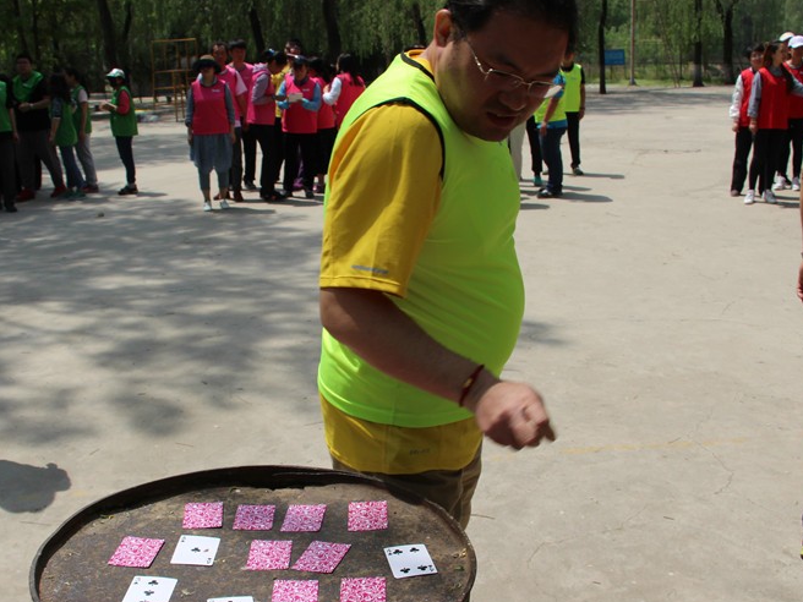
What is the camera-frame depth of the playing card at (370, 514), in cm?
201.6
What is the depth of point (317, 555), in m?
1.886
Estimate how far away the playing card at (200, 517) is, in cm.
204.1
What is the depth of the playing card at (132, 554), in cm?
190.3
